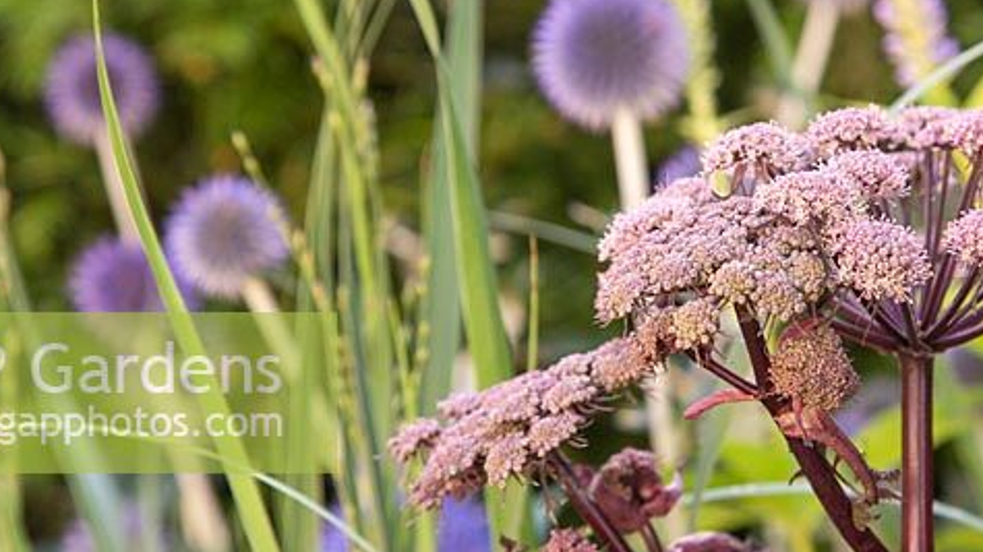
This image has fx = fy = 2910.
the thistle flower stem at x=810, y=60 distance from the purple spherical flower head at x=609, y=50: 3.6 in
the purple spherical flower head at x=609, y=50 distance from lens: 35.0 in
